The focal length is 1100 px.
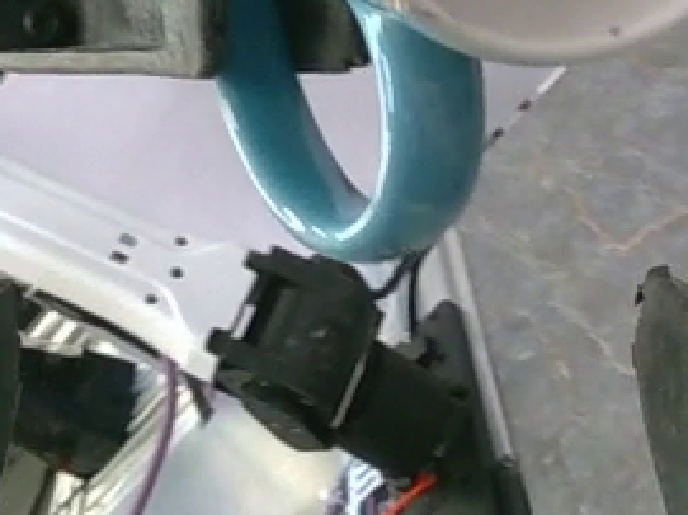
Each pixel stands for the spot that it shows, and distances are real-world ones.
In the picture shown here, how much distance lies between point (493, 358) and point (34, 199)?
27.2cm

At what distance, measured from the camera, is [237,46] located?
0.150 metres

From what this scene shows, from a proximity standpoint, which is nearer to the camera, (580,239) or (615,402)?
(615,402)

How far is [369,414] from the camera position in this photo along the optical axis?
589mm

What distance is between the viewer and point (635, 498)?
1.602ft

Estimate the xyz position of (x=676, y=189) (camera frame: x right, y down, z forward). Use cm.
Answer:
(17.6, -3.7, 58.0)

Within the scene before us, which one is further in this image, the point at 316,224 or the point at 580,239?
the point at 580,239

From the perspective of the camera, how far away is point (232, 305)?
560 millimetres

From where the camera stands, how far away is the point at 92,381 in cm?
110.9

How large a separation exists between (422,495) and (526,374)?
0.087 m

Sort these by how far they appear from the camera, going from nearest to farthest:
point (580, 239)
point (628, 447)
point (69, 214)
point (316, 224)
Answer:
1. point (316, 224)
2. point (628, 447)
3. point (69, 214)
4. point (580, 239)

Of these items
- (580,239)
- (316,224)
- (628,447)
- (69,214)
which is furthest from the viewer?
(580,239)

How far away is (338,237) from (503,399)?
0.486 m

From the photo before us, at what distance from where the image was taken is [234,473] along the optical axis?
841 millimetres

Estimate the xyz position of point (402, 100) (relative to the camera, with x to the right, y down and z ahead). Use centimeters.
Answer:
(0.7, -1.8, 12.3)

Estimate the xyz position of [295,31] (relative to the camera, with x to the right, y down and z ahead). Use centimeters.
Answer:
(-0.7, -3.2, 15.2)

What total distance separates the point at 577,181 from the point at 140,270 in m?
0.272

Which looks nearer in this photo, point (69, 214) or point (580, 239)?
point (69, 214)

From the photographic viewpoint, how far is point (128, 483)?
1010mm

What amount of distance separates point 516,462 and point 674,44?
0.274 m

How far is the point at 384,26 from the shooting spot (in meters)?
0.119

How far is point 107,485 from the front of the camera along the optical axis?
1.062m

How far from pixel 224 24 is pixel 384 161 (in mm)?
35
